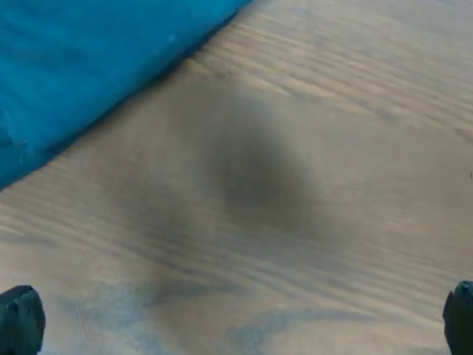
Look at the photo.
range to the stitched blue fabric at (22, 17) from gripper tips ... 286 mm.
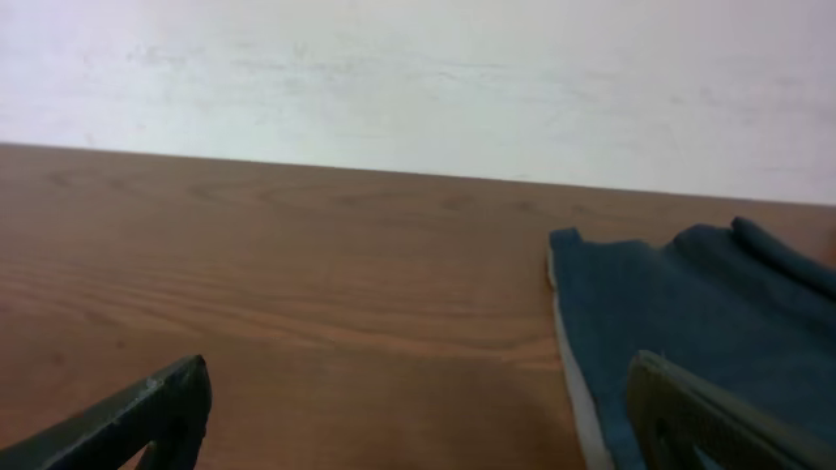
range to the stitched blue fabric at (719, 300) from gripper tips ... 366 mm.
